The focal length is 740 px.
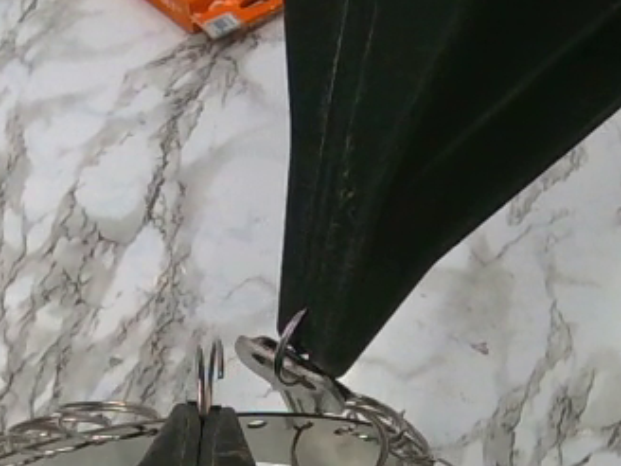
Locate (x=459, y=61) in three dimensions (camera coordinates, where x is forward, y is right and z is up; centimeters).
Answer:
(11.4, 2.1, 2.4)

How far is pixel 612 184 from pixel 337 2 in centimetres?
36.5

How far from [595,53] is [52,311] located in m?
0.32

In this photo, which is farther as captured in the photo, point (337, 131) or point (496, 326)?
point (496, 326)

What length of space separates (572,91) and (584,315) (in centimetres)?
27.2

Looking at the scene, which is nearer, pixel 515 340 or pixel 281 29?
pixel 515 340

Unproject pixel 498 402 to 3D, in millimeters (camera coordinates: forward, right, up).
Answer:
(357, 90, -81)

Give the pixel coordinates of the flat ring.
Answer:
(65, 444)

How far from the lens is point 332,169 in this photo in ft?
0.39

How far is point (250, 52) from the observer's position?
0.50 meters

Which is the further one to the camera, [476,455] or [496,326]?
[496,326]

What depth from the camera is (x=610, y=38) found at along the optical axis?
0.14 metres

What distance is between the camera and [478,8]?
0.332 ft

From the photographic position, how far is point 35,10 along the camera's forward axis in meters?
0.53

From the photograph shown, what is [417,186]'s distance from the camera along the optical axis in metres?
0.12

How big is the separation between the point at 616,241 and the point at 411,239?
31.8 cm

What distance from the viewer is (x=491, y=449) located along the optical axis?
342 mm

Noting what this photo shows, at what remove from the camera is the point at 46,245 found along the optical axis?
40.8 centimetres
